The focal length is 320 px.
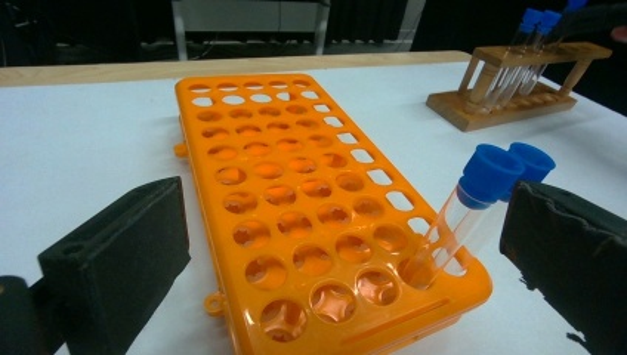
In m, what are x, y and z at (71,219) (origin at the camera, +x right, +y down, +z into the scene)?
(-0.156, 0.027, 0.205)

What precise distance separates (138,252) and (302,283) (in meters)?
0.086

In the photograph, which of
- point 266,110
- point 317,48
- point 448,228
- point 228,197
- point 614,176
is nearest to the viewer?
point 448,228

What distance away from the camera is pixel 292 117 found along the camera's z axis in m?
0.245

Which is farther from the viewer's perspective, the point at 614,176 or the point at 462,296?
the point at 614,176

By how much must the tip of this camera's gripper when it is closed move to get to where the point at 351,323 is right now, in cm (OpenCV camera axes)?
(0.6, 5.1, 1.6)

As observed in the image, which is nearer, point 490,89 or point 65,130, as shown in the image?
point 65,130

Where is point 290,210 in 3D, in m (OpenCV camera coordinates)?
(-0.012, 0.017, 0.172)

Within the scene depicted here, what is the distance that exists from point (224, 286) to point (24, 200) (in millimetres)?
173

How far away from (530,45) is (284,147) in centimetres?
31.3

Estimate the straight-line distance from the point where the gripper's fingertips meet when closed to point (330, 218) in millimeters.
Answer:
65

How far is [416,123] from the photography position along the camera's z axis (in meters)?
0.370

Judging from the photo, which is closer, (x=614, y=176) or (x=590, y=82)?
(x=614, y=176)

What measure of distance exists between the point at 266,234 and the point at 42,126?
9.70 inches

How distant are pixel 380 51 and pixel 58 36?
204.1 centimetres

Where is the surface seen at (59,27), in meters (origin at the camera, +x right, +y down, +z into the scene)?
(-1.261, -0.750, 1.584)

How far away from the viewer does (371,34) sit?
256.7 cm

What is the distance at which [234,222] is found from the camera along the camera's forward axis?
0.524ft

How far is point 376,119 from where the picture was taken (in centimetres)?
36.4

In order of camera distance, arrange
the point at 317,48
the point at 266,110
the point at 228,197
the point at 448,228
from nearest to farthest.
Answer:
the point at 448,228 < the point at 228,197 < the point at 266,110 < the point at 317,48

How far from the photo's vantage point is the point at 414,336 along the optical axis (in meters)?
0.143

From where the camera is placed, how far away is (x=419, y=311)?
14.0 centimetres

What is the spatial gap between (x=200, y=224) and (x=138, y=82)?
22.4 cm

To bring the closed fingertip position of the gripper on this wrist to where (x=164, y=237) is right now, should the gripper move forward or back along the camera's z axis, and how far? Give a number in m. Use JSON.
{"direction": "back", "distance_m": 0.037}

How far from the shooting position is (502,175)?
0.336ft

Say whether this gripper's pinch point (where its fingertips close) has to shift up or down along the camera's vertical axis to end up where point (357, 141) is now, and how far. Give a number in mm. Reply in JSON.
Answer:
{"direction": "up", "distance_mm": 35}

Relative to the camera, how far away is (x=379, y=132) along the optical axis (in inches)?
13.50
